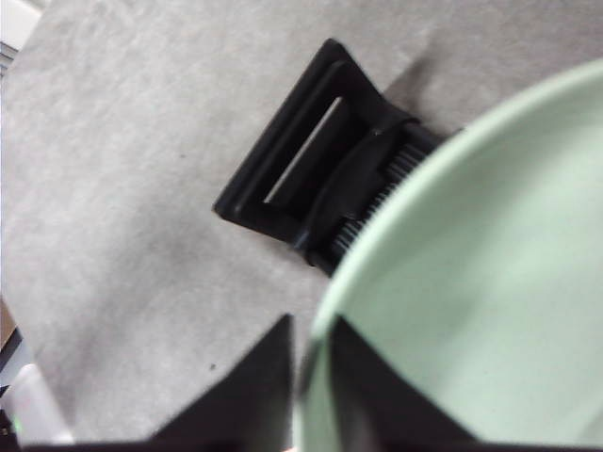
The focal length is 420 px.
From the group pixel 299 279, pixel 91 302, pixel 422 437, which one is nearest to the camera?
pixel 422 437

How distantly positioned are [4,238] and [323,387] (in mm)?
503

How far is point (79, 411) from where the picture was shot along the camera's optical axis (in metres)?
0.37

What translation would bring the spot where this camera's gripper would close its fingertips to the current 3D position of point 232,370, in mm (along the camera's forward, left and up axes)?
(-35, 17, -1)

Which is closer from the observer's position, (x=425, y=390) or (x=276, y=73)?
(x=425, y=390)

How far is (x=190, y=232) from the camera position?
13.84 inches

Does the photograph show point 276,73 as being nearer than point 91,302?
Yes

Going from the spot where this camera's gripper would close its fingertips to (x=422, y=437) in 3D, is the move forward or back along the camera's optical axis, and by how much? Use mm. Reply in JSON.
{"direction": "back", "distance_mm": 57}

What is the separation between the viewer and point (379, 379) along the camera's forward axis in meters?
0.08

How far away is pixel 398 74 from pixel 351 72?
78 millimetres

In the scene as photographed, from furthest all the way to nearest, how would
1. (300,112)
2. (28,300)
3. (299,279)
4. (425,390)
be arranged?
(28,300) > (299,279) > (300,112) > (425,390)

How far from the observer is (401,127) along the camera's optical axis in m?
0.25

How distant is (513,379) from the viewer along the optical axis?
16.3cm

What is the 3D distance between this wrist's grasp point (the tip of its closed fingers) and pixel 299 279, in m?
0.17

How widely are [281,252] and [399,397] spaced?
23.4 cm

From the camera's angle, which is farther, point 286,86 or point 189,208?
point 189,208

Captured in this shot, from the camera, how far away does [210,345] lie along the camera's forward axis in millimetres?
322

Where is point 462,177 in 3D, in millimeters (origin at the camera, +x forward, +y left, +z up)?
(122, -44, 13)

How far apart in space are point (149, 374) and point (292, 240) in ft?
0.59

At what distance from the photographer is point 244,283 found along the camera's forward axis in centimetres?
31.7

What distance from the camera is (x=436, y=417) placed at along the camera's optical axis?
0.07m

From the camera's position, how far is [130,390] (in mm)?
350

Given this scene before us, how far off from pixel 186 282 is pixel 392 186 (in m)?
0.19

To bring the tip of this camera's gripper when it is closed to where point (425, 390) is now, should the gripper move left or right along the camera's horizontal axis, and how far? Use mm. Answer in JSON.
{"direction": "right", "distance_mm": 41}

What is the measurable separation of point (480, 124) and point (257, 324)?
23.9 cm

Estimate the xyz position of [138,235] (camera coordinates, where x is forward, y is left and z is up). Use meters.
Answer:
(0.379, 0.151, -0.010)

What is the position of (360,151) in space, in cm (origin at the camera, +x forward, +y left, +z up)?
(25.4, -3.1, 4.4)
